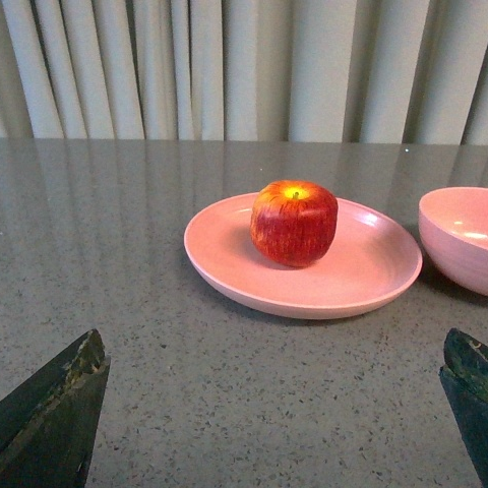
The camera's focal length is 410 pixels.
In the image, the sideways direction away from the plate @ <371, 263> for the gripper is left.
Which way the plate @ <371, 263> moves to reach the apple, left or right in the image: left.
